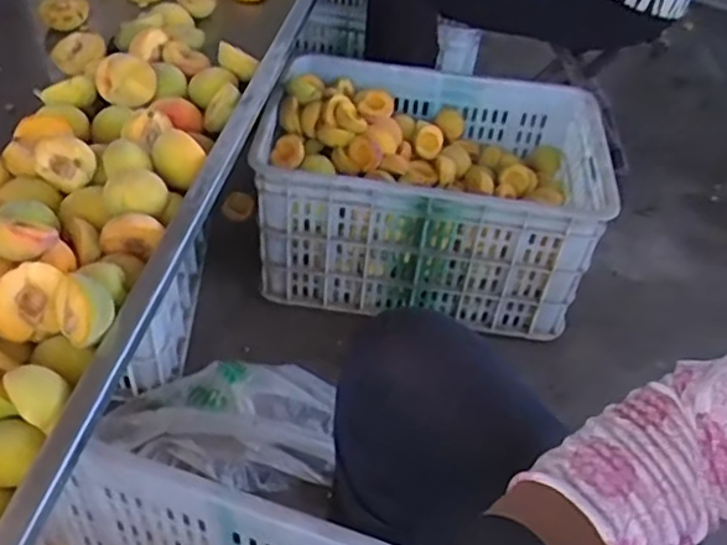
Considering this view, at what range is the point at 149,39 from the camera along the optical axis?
890mm

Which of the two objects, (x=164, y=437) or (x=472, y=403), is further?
(x=164, y=437)

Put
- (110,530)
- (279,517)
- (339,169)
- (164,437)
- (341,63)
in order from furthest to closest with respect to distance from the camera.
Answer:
(341,63), (339,169), (164,437), (110,530), (279,517)

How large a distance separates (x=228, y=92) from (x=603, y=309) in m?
0.823

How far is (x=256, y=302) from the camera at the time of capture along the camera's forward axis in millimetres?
1185

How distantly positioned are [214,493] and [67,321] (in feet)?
0.684

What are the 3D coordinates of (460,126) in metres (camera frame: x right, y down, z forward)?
(0.182, -0.274, 1.315)

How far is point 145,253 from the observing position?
62.3cm

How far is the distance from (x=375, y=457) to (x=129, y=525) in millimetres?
323

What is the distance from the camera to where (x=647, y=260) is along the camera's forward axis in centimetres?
138.4

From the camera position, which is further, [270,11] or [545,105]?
[545,105]

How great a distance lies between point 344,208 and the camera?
1.040 m

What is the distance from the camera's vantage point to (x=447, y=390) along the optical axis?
0.505 meters

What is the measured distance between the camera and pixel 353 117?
1.104 meters

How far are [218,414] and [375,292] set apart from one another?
35.2 centimetres

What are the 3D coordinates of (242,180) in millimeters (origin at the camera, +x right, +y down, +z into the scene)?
(-218, -166, 1257)

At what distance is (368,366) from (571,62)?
1367mm

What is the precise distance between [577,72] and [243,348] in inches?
42.98

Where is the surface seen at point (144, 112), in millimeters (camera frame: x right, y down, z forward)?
(-239, -175, 762)

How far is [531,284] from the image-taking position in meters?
1.104

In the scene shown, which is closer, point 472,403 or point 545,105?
point 472,403

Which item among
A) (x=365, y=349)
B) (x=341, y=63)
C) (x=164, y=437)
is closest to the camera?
(x=365, y=349)

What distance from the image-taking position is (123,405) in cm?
95.4
